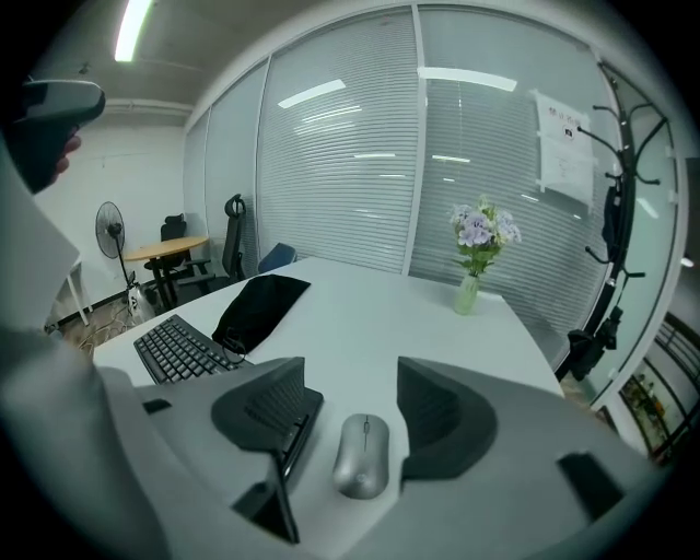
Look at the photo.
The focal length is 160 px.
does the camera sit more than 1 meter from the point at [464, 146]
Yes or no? no
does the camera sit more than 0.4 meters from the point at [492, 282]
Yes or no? yes
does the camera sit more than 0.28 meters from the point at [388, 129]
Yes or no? yes
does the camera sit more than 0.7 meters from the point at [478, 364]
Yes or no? no
